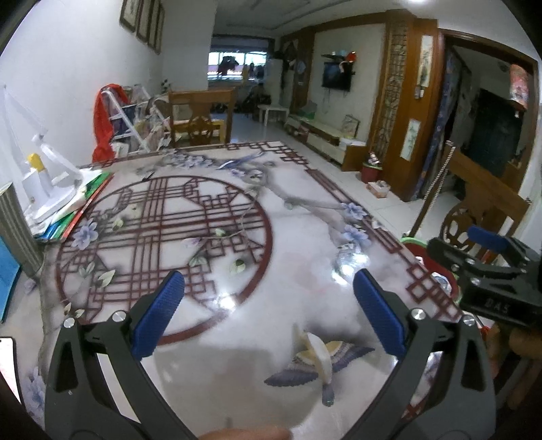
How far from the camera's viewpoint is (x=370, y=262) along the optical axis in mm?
312

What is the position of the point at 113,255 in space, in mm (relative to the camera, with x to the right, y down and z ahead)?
(-256, 71, 267)

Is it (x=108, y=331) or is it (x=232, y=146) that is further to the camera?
(x=232, y=146)

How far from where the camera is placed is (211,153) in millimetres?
650

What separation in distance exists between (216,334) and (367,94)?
3050 millimetres

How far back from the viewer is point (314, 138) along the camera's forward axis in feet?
9.965

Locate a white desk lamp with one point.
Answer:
(44, 176)

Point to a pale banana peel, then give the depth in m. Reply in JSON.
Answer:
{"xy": [320, 354], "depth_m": 0.189}

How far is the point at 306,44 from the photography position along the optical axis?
10.294 feet

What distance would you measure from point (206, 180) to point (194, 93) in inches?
33.65

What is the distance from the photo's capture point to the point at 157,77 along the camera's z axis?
86.23 inches

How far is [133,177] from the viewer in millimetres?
486

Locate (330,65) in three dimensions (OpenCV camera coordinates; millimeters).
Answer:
(991, -2401, 2694)

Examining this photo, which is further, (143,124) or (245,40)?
(245,40)

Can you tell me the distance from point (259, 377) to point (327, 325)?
10.3cm

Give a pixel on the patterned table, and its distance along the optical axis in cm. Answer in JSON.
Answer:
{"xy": [257, 271], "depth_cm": 28.5}

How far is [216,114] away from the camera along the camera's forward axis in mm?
4604

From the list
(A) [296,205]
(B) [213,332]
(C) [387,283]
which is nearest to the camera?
(B) [213,332]

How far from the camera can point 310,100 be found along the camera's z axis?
3.576 metres

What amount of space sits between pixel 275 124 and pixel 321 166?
7.817ft
